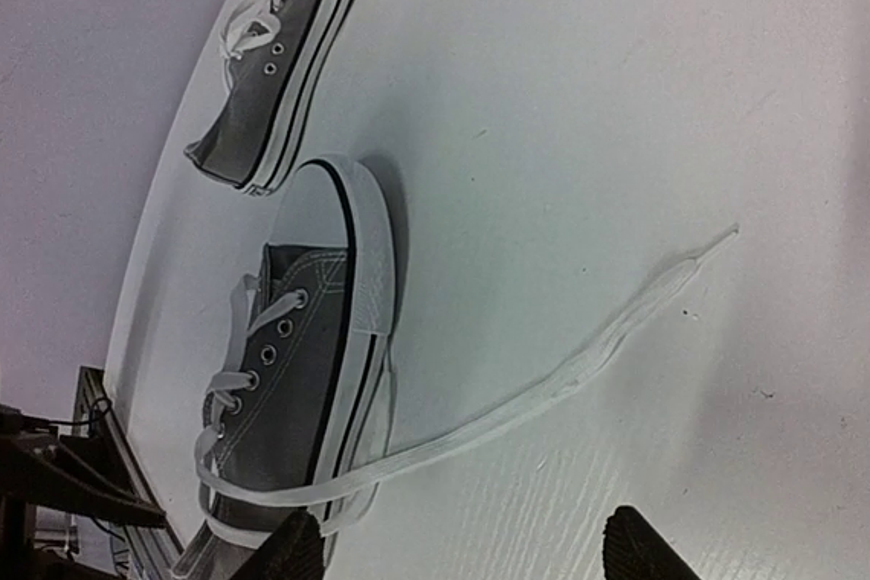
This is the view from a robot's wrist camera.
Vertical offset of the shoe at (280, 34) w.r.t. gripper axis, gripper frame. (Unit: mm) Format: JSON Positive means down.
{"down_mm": -88}
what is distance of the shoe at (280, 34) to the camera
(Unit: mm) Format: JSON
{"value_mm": 353}
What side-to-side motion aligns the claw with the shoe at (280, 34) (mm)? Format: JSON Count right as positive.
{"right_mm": -139}
